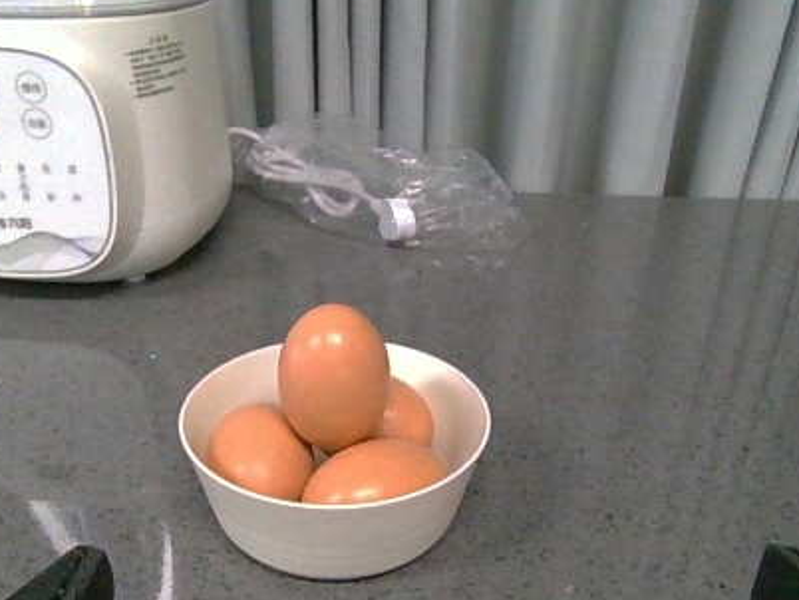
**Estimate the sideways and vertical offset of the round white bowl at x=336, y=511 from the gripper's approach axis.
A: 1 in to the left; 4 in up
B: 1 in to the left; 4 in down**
B: 1 in to the left; 4 in down

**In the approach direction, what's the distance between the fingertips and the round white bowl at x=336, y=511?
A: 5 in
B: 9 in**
A: 5 in

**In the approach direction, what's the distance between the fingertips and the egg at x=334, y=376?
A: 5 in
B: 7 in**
B: 7 in

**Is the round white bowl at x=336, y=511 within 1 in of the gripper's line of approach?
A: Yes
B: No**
B: No

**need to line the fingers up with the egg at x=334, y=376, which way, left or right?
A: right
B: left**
B: left

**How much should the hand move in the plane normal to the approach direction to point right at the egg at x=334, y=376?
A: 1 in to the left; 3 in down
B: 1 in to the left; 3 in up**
A: 1 in to the left; 3 in down

